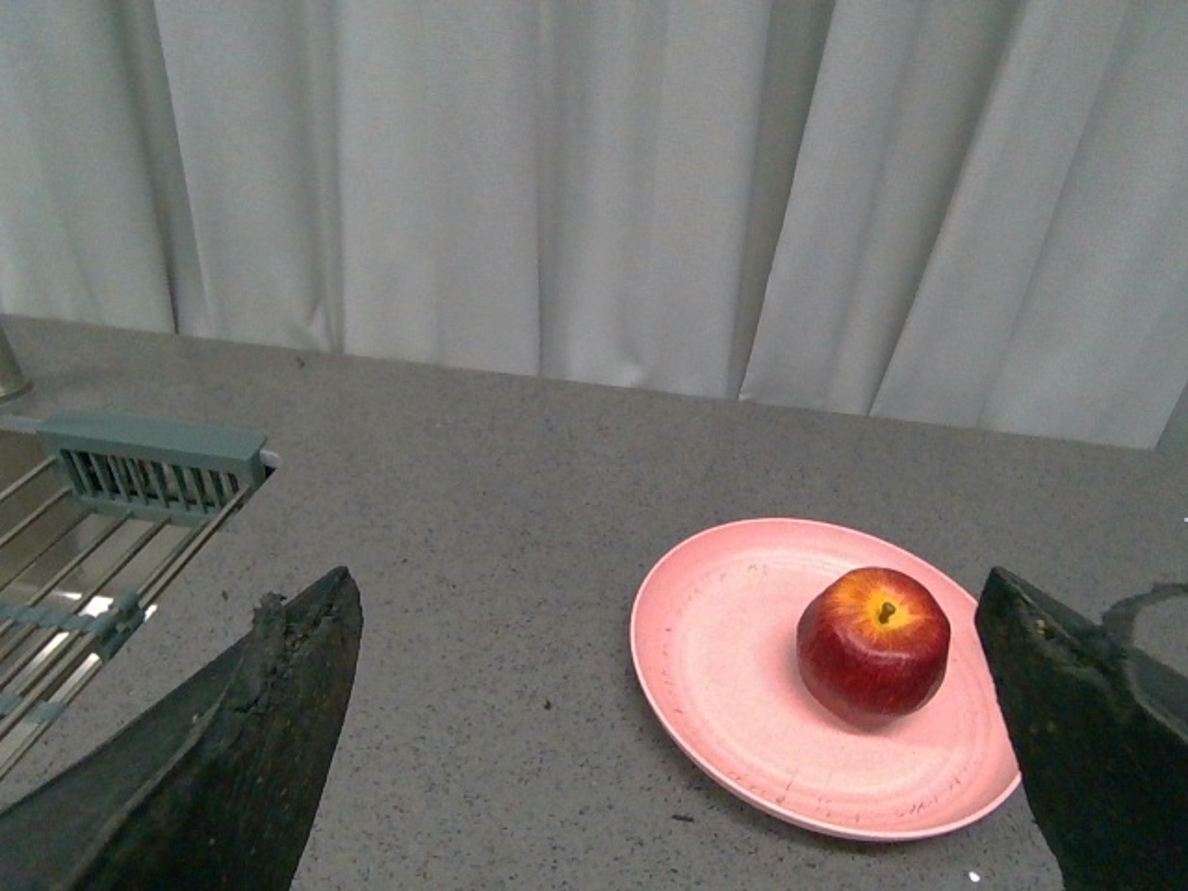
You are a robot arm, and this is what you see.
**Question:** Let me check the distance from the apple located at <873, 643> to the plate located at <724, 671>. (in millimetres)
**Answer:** Approx. 96 millimetres.

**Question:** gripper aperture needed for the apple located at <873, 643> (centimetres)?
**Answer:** Approx. 8.4 centimetres.

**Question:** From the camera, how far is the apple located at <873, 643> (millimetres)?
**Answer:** Approx. 376 millimetres.

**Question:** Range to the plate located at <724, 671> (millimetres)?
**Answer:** Approx. 439 millimetres.

